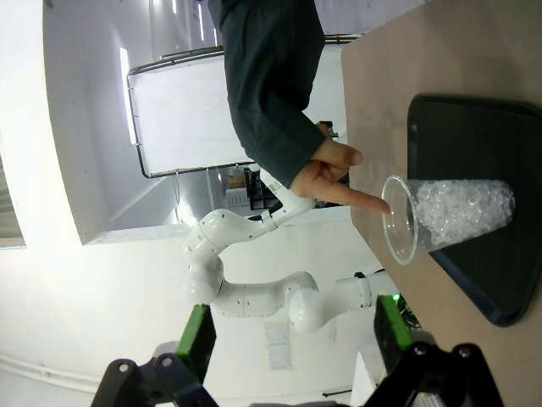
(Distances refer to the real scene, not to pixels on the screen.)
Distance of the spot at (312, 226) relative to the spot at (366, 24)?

Approx. 2.21 m.

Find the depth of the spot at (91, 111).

Approx. 2.25 m.

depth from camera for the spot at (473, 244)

Approx. 0.36 m.

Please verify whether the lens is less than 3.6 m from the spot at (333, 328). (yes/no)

Yes.

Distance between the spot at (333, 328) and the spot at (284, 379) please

Approx. 0.74 m.

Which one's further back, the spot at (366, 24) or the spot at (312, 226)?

The spot at (366, 24).

